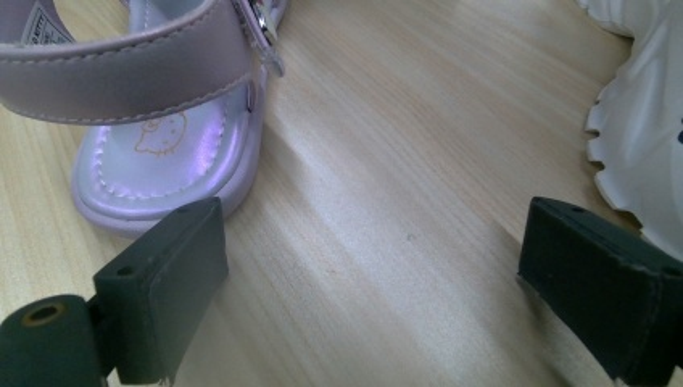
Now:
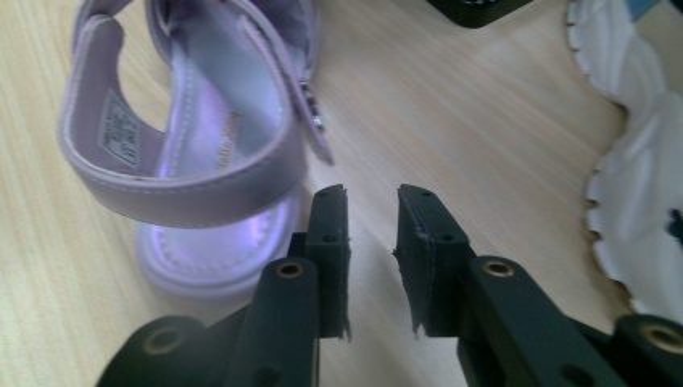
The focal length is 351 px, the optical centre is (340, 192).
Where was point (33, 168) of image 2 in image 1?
out of view
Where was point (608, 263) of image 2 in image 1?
[611, 192]
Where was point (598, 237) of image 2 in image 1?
[600, 168]
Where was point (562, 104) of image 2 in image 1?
[558, 37]
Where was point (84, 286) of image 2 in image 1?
[22, 230]
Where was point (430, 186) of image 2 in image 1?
[409, 122]
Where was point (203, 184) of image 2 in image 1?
[98, 52]
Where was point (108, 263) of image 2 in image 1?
[50, 207]
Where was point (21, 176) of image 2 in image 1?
out of view
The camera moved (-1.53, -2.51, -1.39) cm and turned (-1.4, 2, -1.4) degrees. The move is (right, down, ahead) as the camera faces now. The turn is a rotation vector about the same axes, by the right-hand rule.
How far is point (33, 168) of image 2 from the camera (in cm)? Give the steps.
Same point in image 1: out of view, so can't triangulate
Depth by eye ≈ 13.9 cm
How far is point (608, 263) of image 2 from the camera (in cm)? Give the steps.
Same point in image 1: (611, 192)
Lens distortion: small
Corrected for the turn = (611, 192) rotated by (1.4, -2, 1.4) degrees = (592, 190)
Disparity in y = 190 - 263 = -73 px
Pixels from centre = 190 - 192 = -2 px
Depth = (focal length · move down - pixels from centre · move ahead) / disparity = (351 · (-2.51) - (-2) · (-1.39)) / (-73) = (-881.01 - 2.78) / (-73) = -883.79 / (-73) = 12.1 cm
